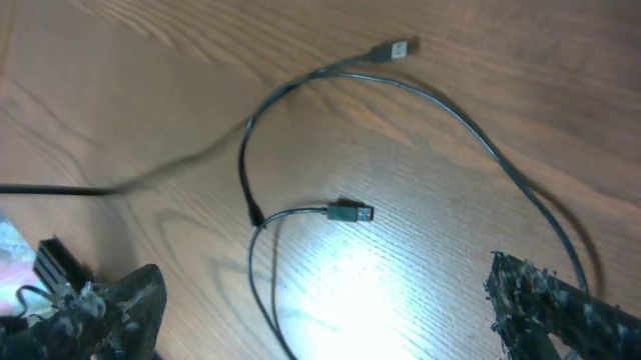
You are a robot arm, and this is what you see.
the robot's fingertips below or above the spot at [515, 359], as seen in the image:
Above.
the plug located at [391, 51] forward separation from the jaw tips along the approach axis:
23.9 cm.
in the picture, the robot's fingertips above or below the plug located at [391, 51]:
Below.
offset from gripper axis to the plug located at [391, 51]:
Right: 6.4 cm, up: 5.4 cm.
